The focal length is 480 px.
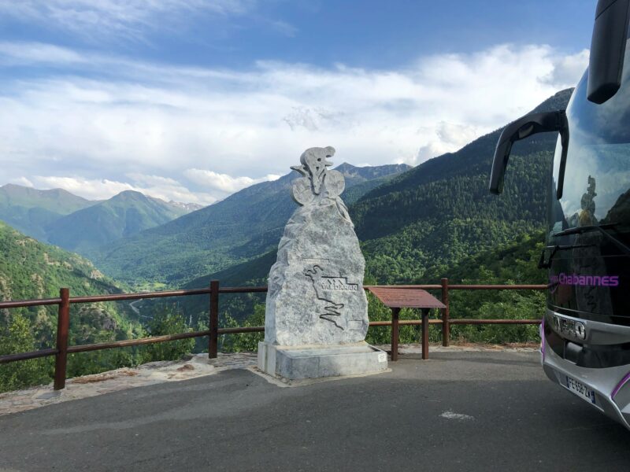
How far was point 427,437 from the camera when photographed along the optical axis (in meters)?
3.58

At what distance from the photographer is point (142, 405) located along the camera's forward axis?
14.8 ft

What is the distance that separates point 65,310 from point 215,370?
186cm

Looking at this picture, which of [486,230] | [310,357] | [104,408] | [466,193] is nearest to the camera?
[104,408]

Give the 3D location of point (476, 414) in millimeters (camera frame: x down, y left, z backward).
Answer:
(1527, -1372, -4086)

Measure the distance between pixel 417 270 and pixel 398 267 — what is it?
8.26 ft

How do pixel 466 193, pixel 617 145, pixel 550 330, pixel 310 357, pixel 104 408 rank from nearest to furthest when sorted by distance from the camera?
pixel 617 145 < pixel 550 330 < pixel 104 408 < pixel 310 357 < pixel 466 193

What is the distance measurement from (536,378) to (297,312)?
110 inches

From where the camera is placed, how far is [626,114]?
292cm

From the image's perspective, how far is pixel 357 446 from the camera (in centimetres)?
344

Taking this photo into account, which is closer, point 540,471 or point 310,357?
point 540,471

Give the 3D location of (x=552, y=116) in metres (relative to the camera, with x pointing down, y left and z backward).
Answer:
(-0.94, -1.87, -3.78)

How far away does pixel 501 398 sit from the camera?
4566 millimetres

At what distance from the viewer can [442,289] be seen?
7258mm

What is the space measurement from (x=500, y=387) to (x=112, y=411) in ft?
12.5

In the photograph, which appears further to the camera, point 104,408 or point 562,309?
point 104,408

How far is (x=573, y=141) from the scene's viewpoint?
11.5 feet

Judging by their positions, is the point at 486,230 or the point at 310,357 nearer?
the point at 310,357

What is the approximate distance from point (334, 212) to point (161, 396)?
9.74ft

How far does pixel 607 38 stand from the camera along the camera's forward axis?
232cm

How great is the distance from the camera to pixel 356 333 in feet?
20.0

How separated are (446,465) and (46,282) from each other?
280 feet

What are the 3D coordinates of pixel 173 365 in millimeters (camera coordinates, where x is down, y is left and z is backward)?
(1671, 1823, -6184)
